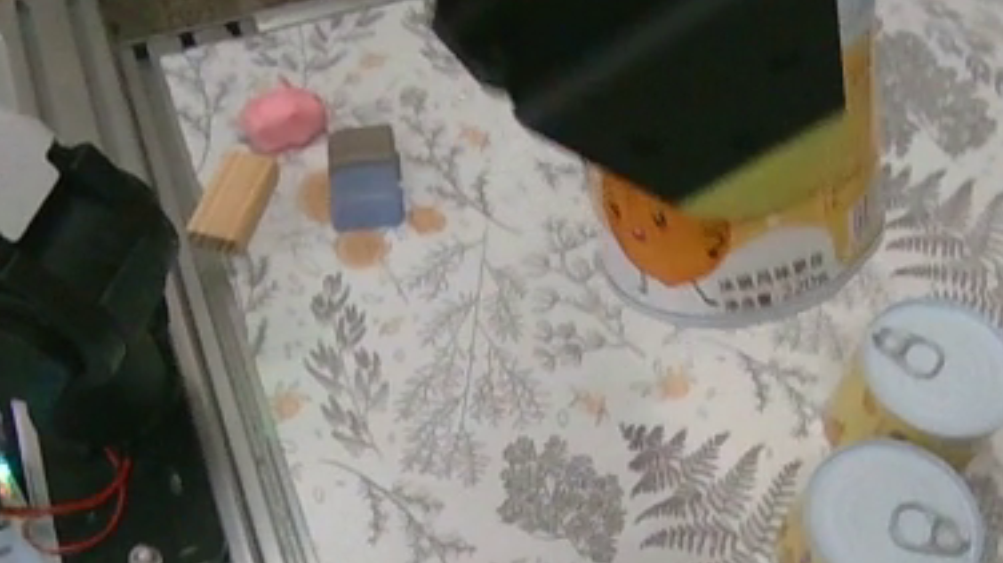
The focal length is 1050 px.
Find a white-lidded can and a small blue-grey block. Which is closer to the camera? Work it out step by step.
White-lidded can: at (878, 542), depth ≈ 42.5 cm
Small blue-grey block: at (369, 201), depth ≈ 56.6 cm
Compare the depths: 42.5 < 56.6
Answer: white-lidded can
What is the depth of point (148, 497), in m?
0.479
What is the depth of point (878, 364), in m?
0.471
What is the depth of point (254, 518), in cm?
48.5
